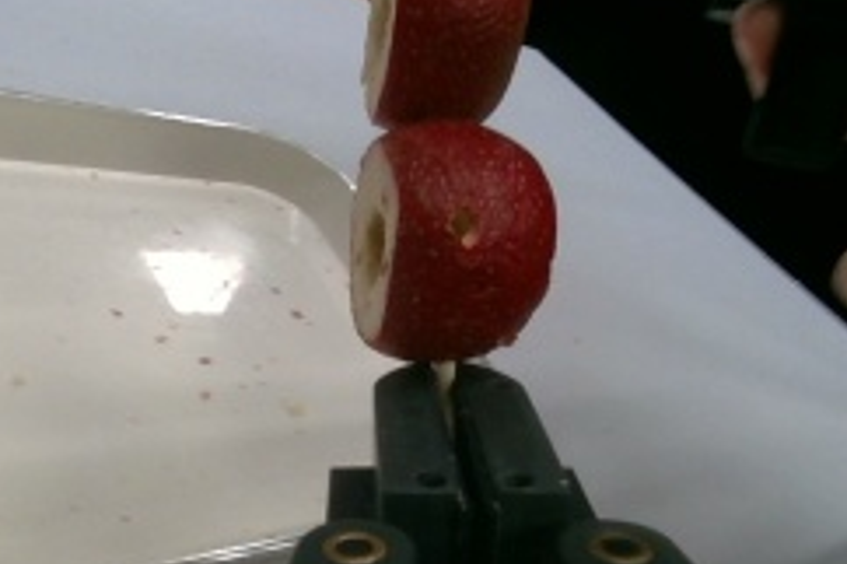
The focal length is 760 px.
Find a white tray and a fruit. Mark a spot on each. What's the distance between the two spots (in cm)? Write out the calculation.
White tray: at (92, 373), depth ≈ 16.8 cm
Fruit: at (453, 201), depth ≈ 8.8 cm
Offset in the image plane ≈ 7.3 cm
Depth offset = 16.8 - 8.8 = 8.0 cm
Total distance = √(offset in the image plane² + depth offset²) = √(7.3² + 8.0²) = 10.8 cm
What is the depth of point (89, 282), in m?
0.19
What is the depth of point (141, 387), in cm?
17.2
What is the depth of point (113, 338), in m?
0.18
